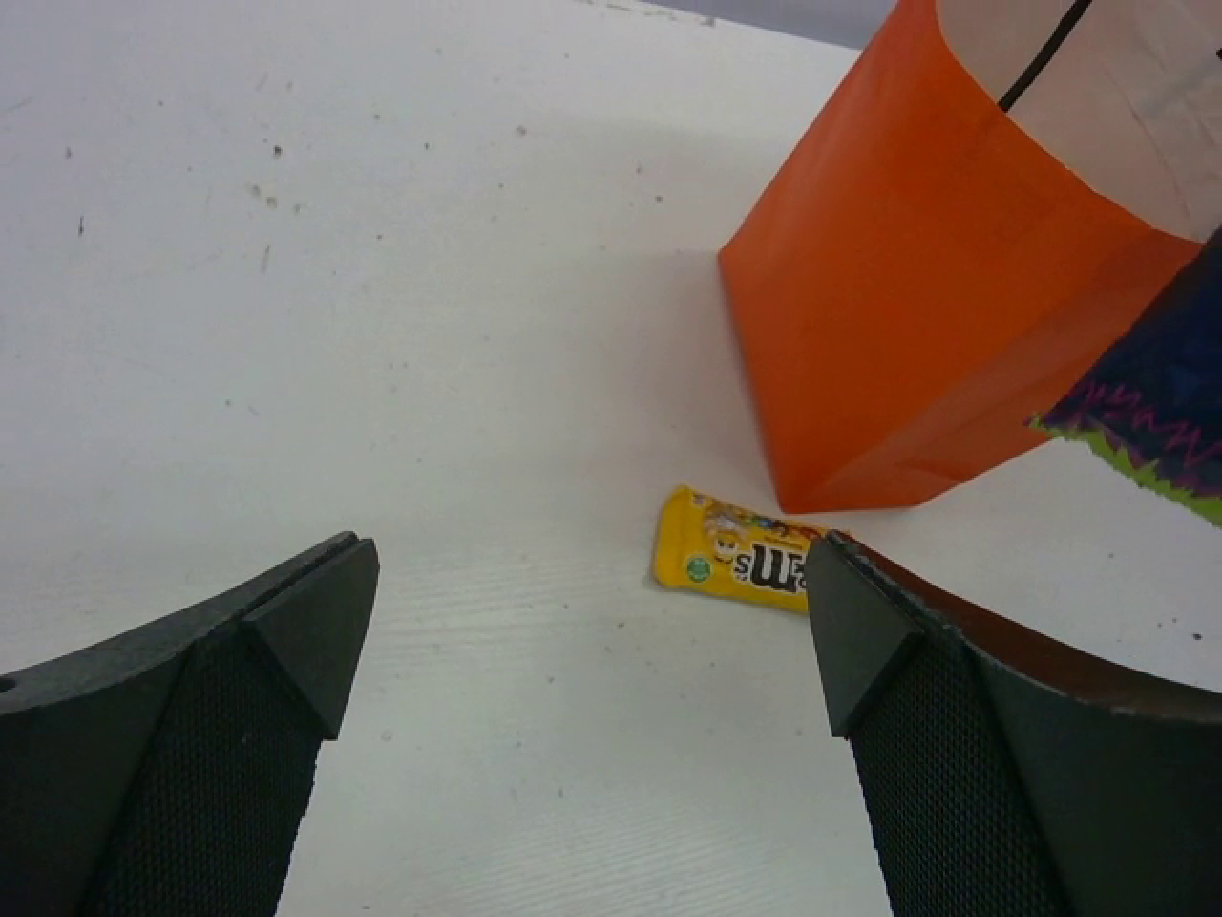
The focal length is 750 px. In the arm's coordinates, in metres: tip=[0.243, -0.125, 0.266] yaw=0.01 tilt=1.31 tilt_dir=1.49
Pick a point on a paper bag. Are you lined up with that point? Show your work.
Paper bag: pixel (917, 289)
Going straight down, the gripper lands at: (428, 727)
Gap right in the image ≈ 0.174 m
Gap up in the image ≈ 0.174 m
Image right, in the arm's axes = (cos(yaw), sin(yaw)) = (cos(0.01), sin(0.01)) = (1.000, 0.010)
Image up, in the arm's axes = (-sin(yaw), cos(yaw)) = (-0.010, 1.000)
Move = gap right × image right + gap up × image up = 0.174 × (1.000, 0.010) + 0.174 × (-0.010, 1.000) = (0.172, 0.176) m
New position = tip + move = (0.243, -0.125) + (0.172, 0.176) = (0.415, 0.051) m
Length of the move = √(0.172² + 0.176²) = 0.246 m
Lined up (within 0.02 m)? 0.246 ≥ 0.02, so no
